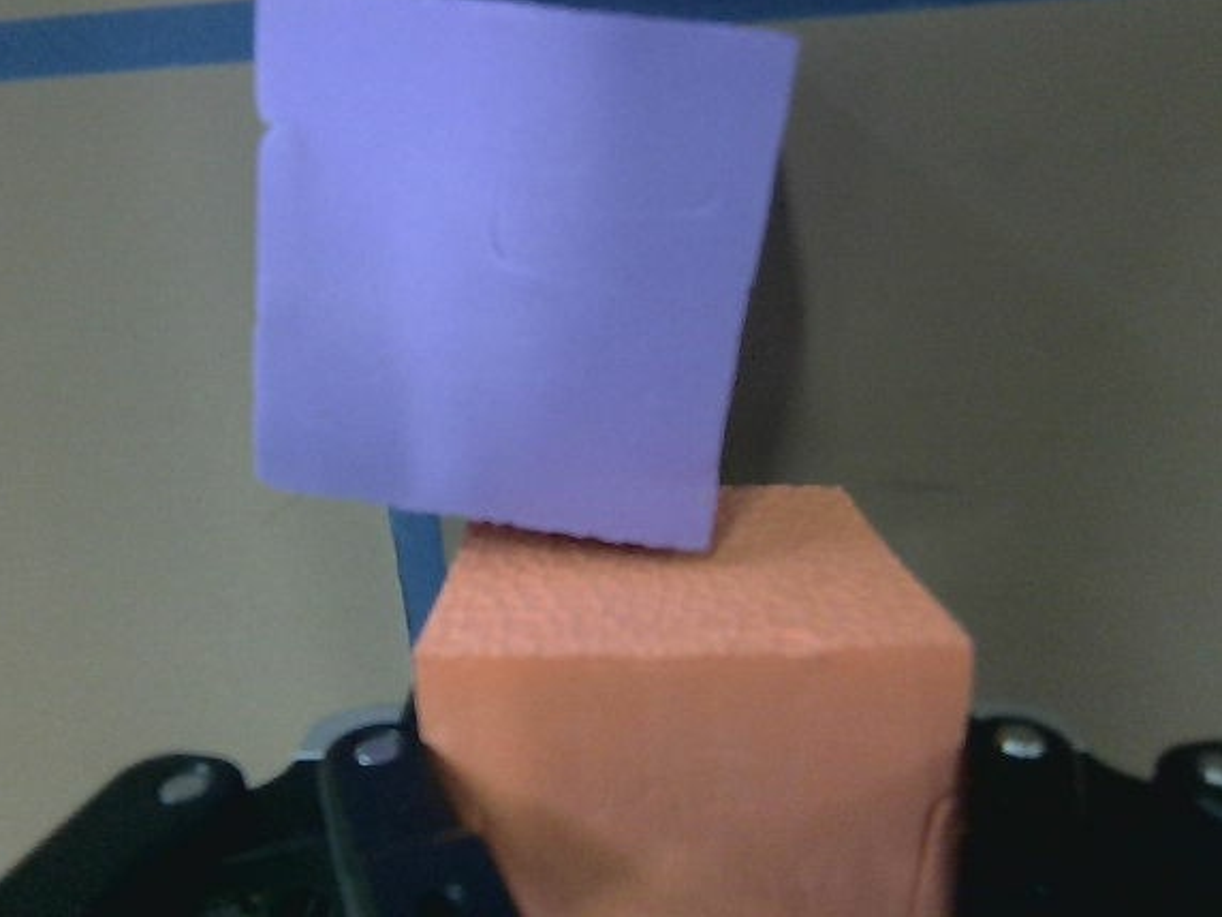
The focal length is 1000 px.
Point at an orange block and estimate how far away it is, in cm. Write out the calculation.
Pixel: (721, 734)
Endpoints: (419, 702), (968, 702)
Size in pixels = 968 - 419 = 549 px
True size ~ 5.8 cm
Distance from the camera = focal length * true size / size in pixels = 1000 * 5.8 / 549 = 10.6 cm
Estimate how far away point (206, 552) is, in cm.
20.9
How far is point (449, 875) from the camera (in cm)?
8.0
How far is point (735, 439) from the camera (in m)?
0.187
